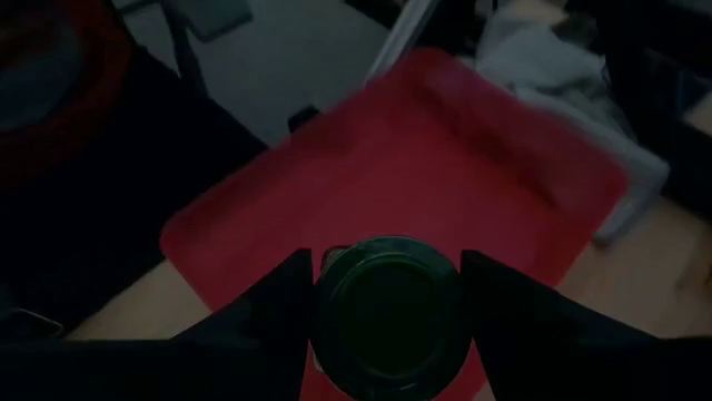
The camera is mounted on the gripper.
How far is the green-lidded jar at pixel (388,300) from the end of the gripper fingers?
1.8 cm

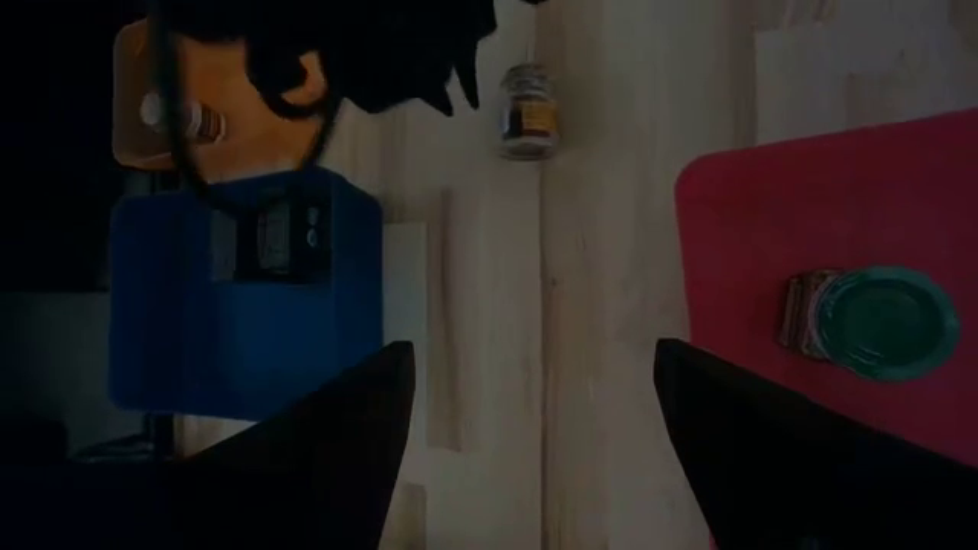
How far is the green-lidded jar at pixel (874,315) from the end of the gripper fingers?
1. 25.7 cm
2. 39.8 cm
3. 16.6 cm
3

